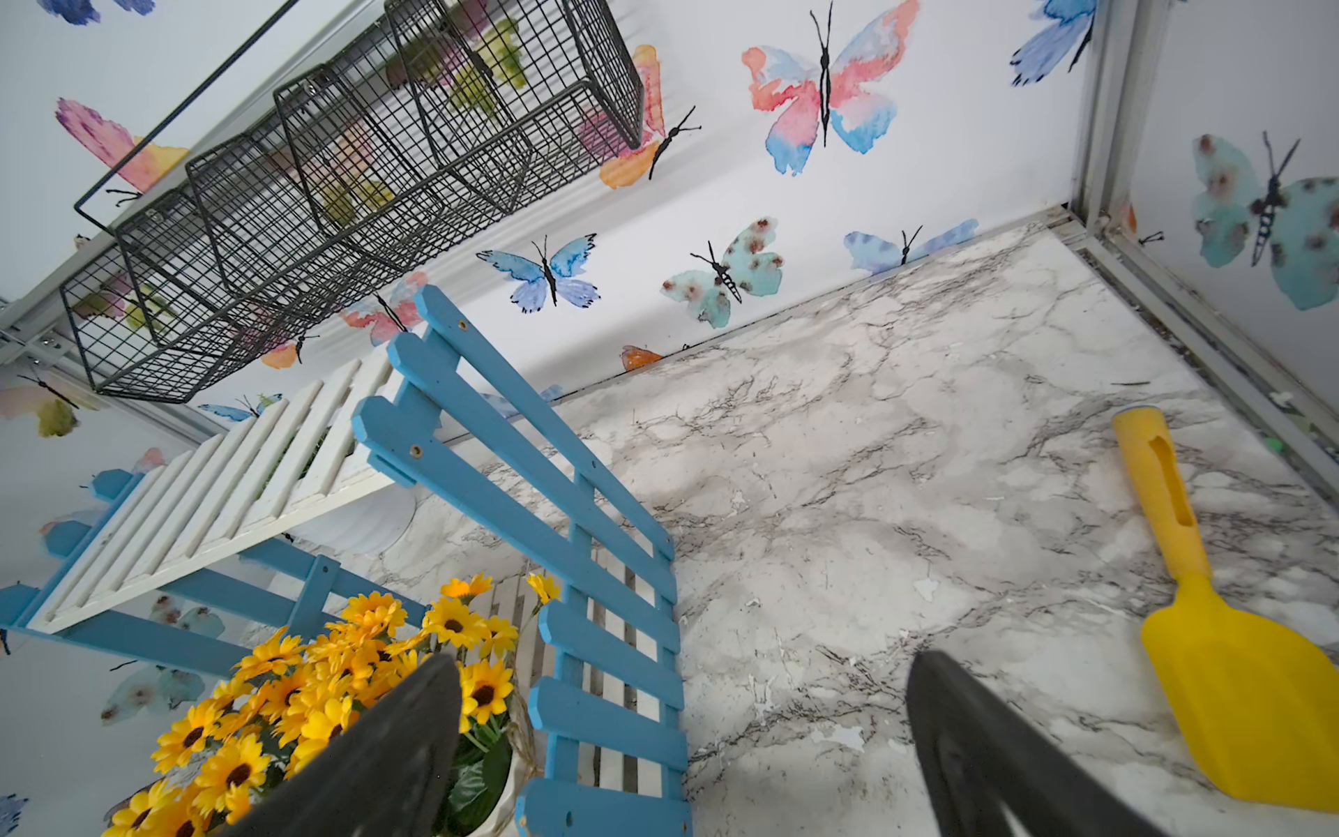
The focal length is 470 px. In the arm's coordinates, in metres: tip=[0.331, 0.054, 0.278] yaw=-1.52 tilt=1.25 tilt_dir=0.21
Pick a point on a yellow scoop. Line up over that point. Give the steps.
Yellow scoop: pixel (1197, 646)
Spot straight below the gripper: (869, 817)
Offset right in the picture: about 0.185 m
Offset up in the picture: about 0.060 m
Picture right, in the arm's axes = (cos(yaw), sin(yaw)) = (cos(-1.52), sin(-1.52)) = (0.051, -0.999)
Picture up, in the arm's axes = (-sin(yaw), cos(yaw)) = (0.999, 0.051)
Move = offset right * picture right + offset up * picture up = 0.185 * (0.051, -0.999) + 0.060 * (0.999, 0.051) = (0.069, -0.182) m
Target = tip + move = (0.331, 0.054) + (0.069, -0.182) = (0.400, -0.128) m
Distance to move = sqrt(0.069^2 + (-0.182)^2) = 0.195 m
Lined up before the move (within 0.02 m)? 0.195 >= 0.02, so no
